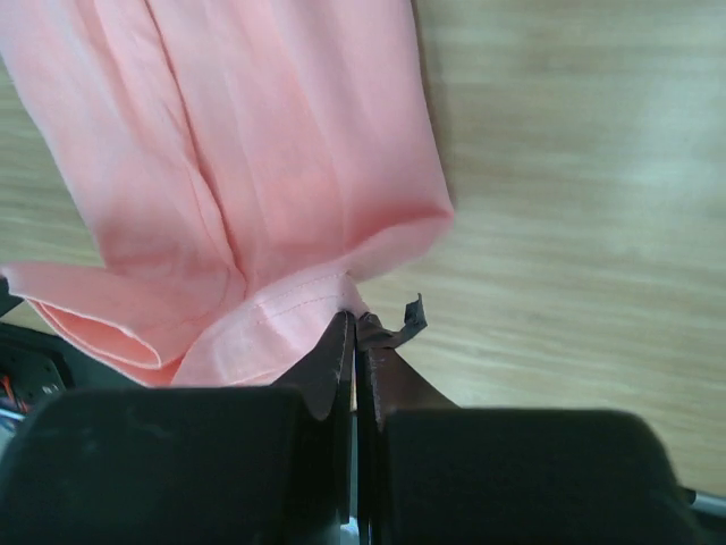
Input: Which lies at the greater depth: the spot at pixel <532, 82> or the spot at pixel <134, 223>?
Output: spot at pixel <134, 223>
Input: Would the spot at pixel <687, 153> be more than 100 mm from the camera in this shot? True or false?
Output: true
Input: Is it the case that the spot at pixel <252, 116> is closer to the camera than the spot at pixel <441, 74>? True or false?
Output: false
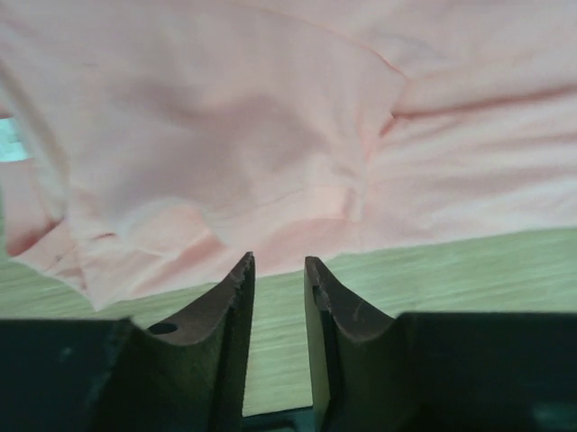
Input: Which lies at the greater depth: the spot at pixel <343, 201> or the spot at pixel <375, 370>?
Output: spot at pixel <343, 201>
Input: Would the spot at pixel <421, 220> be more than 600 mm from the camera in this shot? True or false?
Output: false
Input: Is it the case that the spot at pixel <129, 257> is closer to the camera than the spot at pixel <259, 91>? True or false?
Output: false
